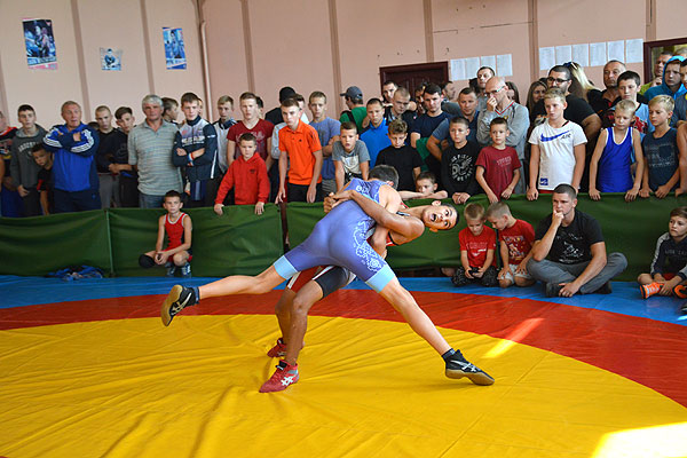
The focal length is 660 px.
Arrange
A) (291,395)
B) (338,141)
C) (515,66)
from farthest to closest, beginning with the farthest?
(515,66)
(338,141)
(291,395)

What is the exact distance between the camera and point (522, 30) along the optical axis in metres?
12.3

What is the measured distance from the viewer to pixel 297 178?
7.74 m

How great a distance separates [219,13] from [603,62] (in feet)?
26.5

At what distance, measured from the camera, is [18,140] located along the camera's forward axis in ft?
29.6

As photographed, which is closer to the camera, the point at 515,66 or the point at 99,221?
the point at 99,221

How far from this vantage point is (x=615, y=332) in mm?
4801

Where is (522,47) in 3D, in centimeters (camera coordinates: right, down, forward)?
(337, -341, 1233)

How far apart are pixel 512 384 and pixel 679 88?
4999mm

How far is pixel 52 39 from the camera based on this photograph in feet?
36.9

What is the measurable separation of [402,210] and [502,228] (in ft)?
7.44

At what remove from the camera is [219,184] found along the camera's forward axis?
823cm

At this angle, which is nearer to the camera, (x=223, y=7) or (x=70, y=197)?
(x=70, y=197)

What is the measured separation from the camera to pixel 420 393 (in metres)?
3.87

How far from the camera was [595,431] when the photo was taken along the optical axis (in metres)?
3.22

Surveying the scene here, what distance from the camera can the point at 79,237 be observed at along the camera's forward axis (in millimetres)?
8438

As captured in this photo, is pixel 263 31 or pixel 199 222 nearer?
pixel 199 222

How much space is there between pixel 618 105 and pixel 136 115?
366 inches

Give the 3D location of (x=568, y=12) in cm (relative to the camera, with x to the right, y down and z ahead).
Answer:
(410, -395, 1195)

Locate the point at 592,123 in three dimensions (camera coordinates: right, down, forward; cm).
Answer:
(254, -108, 668)

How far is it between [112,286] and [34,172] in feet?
8.07

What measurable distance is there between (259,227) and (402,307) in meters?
4.14

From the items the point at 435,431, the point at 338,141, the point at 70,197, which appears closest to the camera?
the point at 435,431
